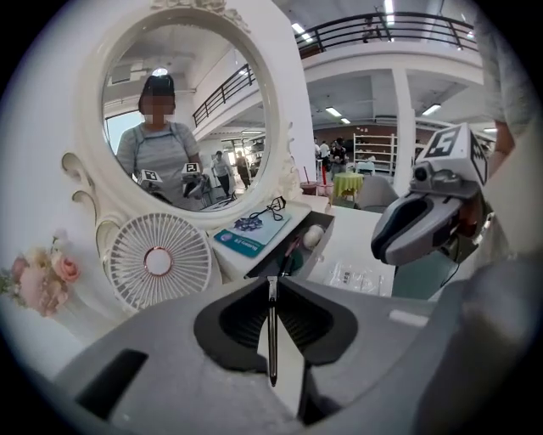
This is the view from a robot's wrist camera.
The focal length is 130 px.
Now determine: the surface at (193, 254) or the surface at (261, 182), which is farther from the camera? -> the surface at (261, 182)
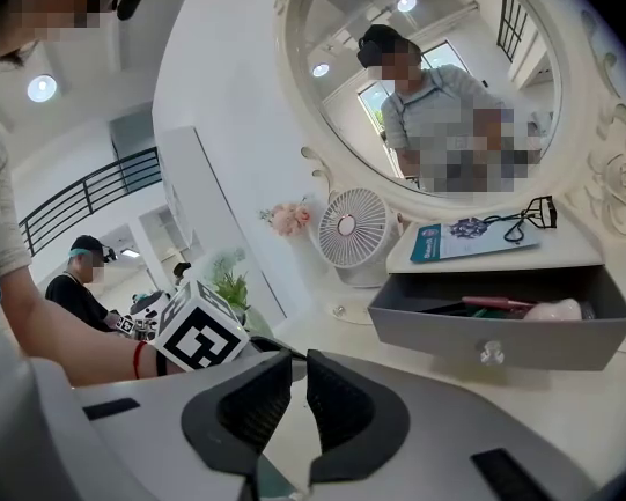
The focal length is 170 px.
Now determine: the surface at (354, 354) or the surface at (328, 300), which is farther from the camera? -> the surface at (328, 300)
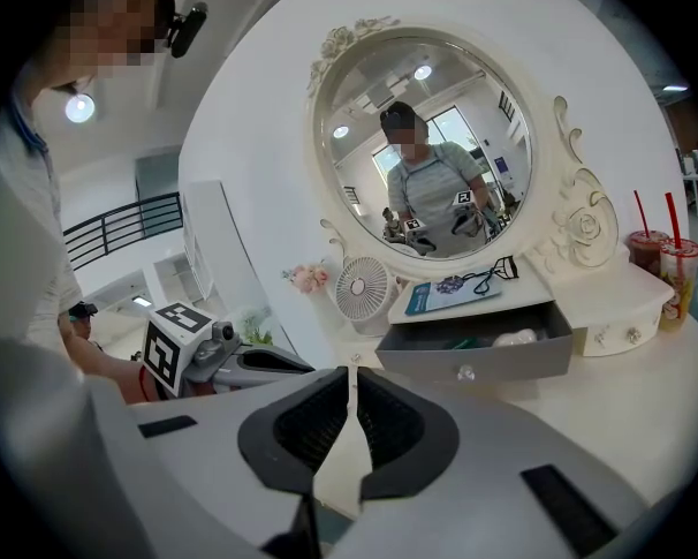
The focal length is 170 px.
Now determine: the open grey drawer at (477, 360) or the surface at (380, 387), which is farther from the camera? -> the open grey drawer at (477, 360)
